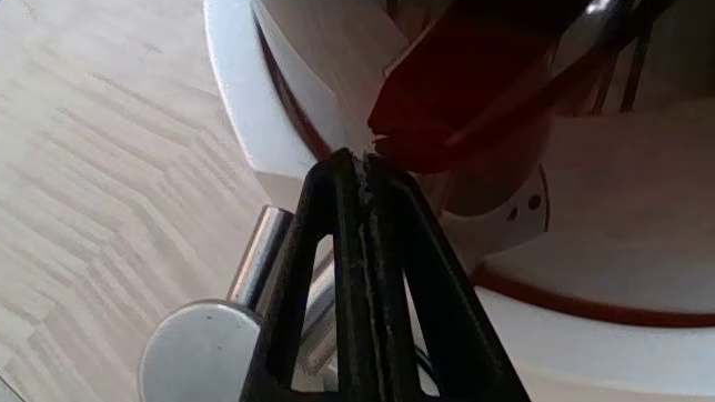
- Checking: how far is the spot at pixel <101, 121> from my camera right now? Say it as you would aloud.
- forty-four centimetres
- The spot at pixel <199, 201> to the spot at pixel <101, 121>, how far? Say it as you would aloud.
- nine centimetres
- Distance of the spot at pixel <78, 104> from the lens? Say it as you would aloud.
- forty-five centimetres
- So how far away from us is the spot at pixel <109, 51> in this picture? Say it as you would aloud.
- forty-six centimetres
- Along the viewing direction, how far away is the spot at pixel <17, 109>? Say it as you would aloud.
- forty-five centimetres
